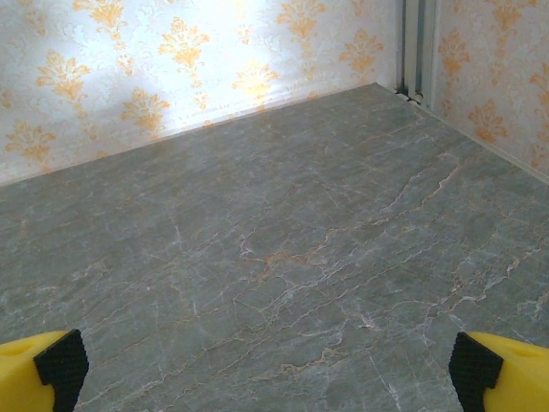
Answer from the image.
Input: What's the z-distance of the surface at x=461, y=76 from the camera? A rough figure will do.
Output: around 43 cm
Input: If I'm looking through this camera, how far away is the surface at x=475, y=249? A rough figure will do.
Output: around 24 cm
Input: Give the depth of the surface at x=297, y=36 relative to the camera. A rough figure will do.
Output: around 46 cm
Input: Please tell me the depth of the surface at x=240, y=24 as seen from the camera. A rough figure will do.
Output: around 44 cm
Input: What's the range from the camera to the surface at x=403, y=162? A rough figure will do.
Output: around 33 cm
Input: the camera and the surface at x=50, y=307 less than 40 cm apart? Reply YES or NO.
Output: YES
